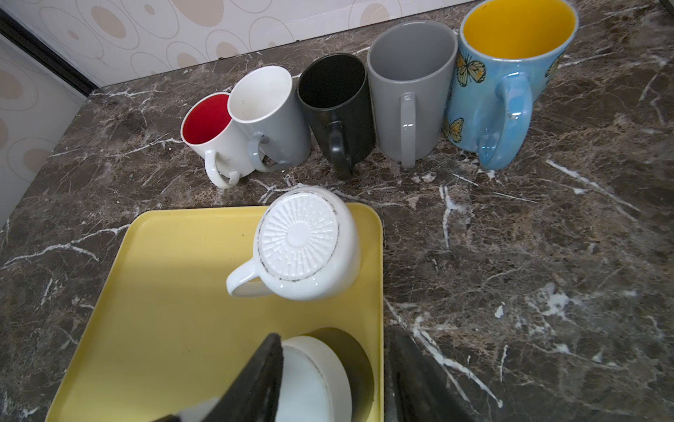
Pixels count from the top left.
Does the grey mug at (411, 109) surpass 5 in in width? no
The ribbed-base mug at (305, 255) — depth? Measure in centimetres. About 18.8 cm.
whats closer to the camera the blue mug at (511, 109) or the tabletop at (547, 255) The closer one is the blue mug.
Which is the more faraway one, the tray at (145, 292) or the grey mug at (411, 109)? The tray, by depth.
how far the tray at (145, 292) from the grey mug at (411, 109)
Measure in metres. Somewhere around 0.390 m.
